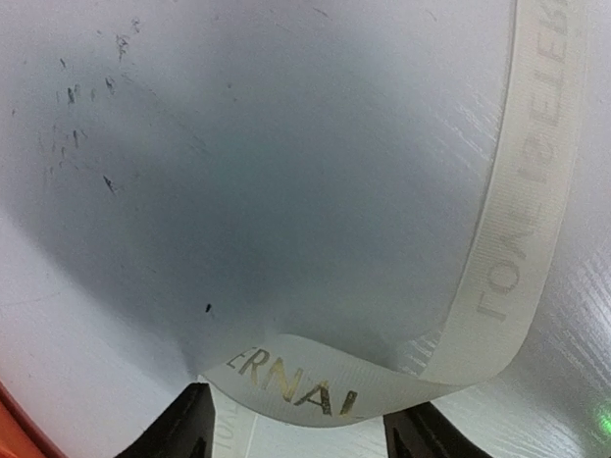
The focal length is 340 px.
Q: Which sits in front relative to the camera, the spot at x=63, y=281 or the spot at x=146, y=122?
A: the spot at x=146, y=122
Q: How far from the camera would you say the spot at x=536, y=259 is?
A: 80 mm
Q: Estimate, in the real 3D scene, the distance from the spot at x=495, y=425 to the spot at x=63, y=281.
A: 178 mm
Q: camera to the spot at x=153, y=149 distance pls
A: 88 mm
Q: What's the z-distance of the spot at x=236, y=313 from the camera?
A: 99 mm
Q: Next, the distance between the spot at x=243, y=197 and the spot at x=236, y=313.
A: 36 mm
